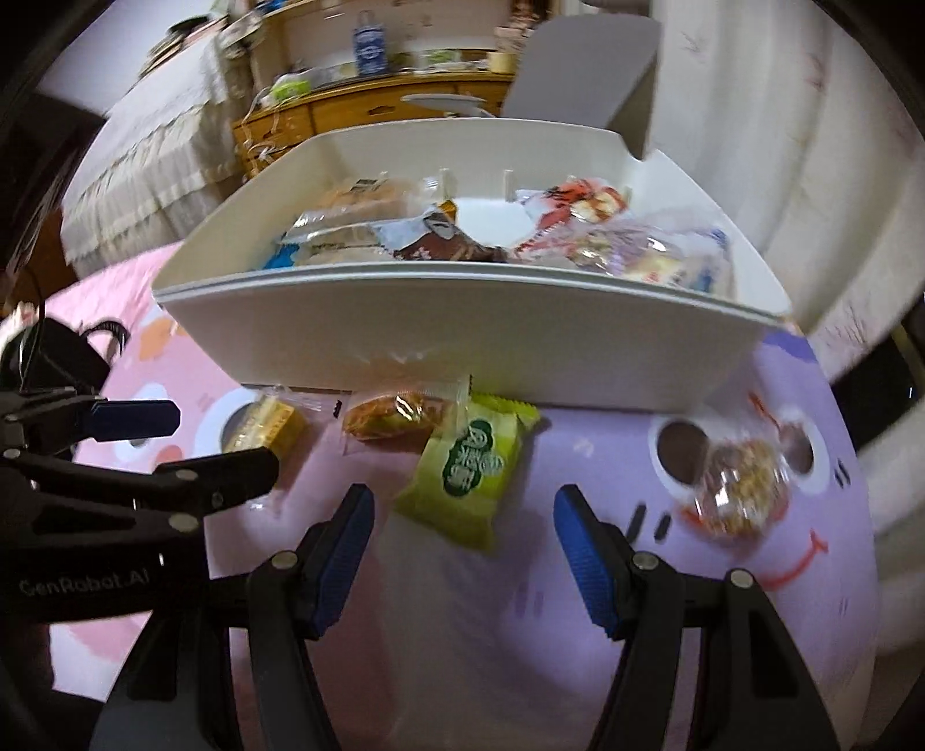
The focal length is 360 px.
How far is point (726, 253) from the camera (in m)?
0.13
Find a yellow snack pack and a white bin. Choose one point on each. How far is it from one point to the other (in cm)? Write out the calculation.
Yellow snack pack: pixel (461, 480), depth ≈ 14.3 cm
White bin: pixel (535, 335), depth ≈ 13.1 cm
Gap across the image ≈ 6.4 cm
Depth gap = 14.3 − 13.1 = 1.2 cm
Straight-line distance = √(gap across the image² + depth gap²) = √(6.4² + 1.2²) = 6.5 cm
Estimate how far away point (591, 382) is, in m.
0.16
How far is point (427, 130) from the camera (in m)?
0.25
